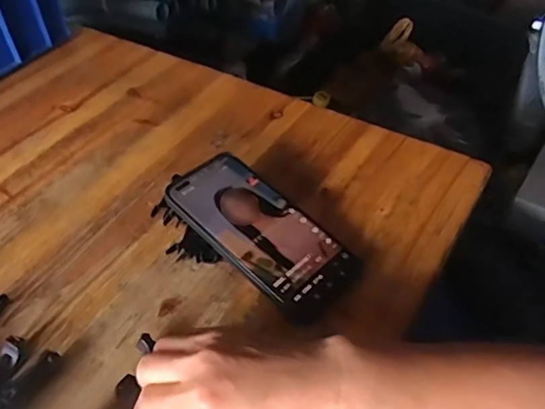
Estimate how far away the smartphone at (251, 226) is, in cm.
42.7
